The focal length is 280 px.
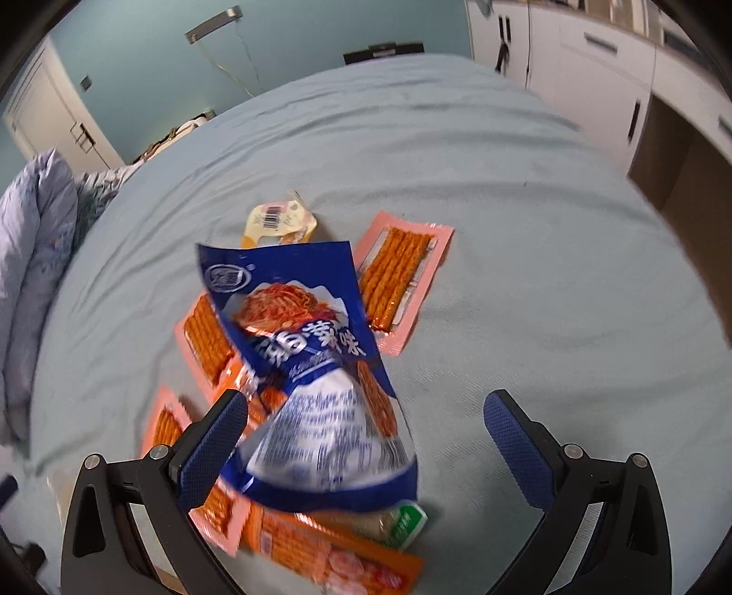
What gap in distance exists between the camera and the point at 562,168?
0.227 metres

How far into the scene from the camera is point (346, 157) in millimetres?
300

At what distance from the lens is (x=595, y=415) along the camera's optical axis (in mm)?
121

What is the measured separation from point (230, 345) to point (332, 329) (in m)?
0.099

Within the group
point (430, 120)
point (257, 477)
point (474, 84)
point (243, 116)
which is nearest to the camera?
point (257, 477)

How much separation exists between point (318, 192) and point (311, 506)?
26.7cm

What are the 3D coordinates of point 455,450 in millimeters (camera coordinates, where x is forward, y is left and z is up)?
(136, -50, -84)

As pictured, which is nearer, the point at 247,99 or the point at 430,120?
the point at 430,120

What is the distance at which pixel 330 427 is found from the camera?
114mm

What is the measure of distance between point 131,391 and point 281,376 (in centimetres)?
21.8

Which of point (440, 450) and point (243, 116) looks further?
point (243, 116)

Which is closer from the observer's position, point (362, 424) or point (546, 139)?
point (362, 424)

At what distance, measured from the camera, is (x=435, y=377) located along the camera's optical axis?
0.160 meters

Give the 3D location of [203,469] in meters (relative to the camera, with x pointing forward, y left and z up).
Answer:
(0.064, 0.049, -0.052)

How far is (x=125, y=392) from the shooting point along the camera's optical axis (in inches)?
8.10

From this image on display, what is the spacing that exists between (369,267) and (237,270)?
97 mm

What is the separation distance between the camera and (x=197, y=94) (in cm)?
112.5

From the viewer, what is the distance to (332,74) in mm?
570

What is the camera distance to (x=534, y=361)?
14.9 cm

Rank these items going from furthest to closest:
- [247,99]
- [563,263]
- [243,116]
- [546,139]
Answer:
[247,99] → [243,116] → [546,139] → [563,263]

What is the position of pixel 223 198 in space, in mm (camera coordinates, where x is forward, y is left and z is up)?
(325, 185, 132)

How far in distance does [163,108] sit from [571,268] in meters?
2.032

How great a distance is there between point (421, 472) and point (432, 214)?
190mm
